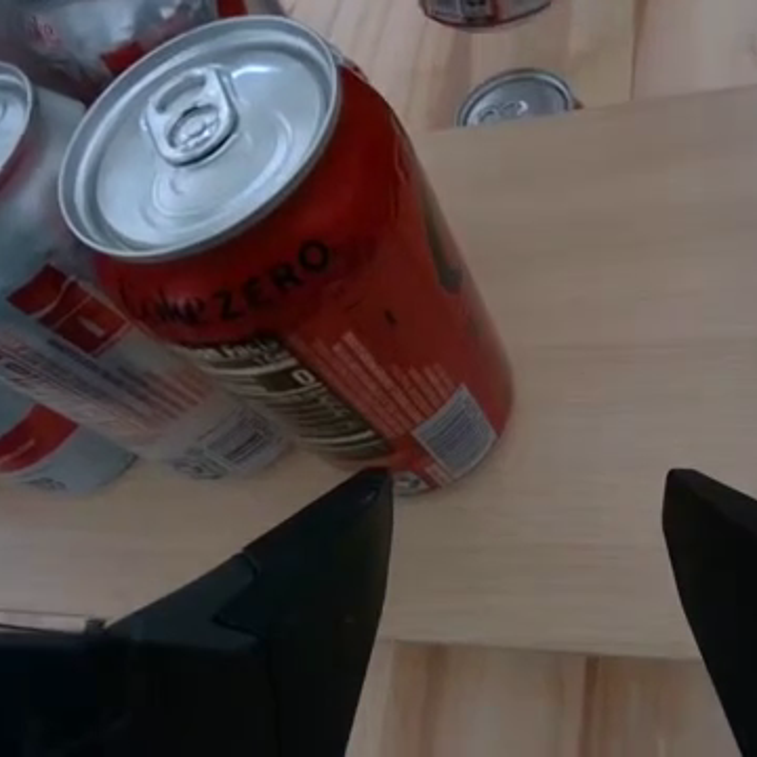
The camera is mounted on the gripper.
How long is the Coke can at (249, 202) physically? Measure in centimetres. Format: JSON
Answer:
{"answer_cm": 12}
